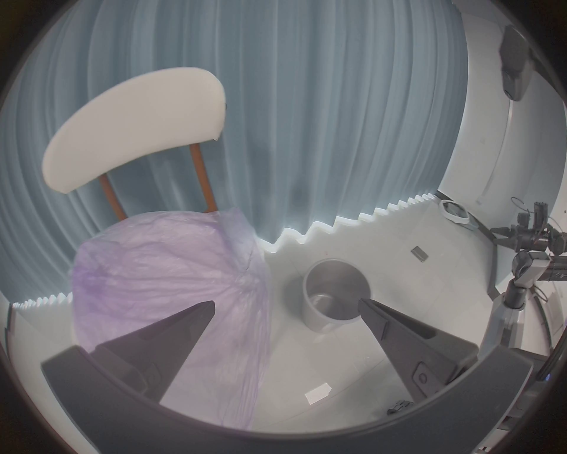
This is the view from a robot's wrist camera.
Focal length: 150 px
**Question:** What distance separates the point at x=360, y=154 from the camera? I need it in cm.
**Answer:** 83.0 cm

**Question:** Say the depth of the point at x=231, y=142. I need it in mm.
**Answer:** 527 mm

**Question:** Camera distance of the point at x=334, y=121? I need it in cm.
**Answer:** 63.2 cm

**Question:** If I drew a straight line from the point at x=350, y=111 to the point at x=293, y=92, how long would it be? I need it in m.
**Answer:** 0.316 m

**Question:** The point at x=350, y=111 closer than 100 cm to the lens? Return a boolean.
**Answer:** true

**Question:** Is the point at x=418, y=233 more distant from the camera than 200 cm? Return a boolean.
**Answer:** false

